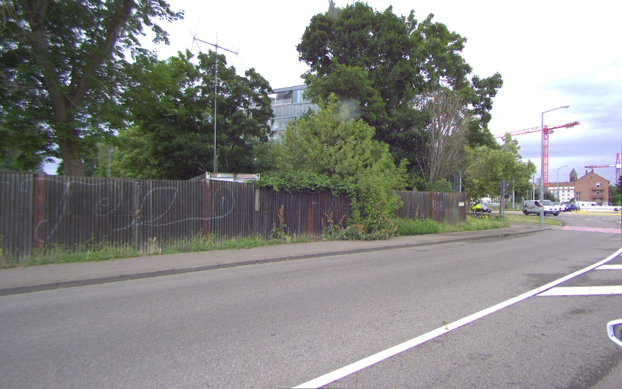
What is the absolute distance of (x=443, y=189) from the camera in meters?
17.9

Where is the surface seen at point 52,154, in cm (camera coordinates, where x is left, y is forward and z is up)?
(1520, 1857, 237)

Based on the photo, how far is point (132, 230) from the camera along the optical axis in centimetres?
871

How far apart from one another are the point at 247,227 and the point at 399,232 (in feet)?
23.4

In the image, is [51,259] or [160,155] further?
[160,155]

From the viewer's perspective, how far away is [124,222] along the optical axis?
8.55 metres

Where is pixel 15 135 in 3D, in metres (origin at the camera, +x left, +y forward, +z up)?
(14.42, 15.43, 2.87)

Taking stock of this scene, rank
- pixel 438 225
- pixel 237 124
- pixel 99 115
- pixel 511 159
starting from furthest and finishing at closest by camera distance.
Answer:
pixel 511 159
pixel 237 124
pixel 438 225
pixel 99 115

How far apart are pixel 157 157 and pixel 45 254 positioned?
21808 mm

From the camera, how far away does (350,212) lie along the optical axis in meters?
13.3

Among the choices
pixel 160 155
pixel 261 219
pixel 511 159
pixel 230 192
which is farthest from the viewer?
pixel 511 159

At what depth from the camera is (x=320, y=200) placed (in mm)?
12605

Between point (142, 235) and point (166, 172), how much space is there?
23537 millimetres

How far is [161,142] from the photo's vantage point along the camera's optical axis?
2562cm

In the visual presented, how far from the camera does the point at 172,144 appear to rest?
83.0ft

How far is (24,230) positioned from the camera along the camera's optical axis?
7419 mm

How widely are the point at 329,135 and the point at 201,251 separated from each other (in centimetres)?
980

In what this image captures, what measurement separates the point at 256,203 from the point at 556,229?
16896 mm

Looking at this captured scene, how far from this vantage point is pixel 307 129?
15474mm

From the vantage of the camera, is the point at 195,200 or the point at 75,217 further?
the point at 195,200

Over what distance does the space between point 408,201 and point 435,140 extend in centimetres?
472

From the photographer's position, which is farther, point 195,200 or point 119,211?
point 195,200

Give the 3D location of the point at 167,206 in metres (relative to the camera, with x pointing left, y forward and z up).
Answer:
(4.22, 9.22, -0.27)
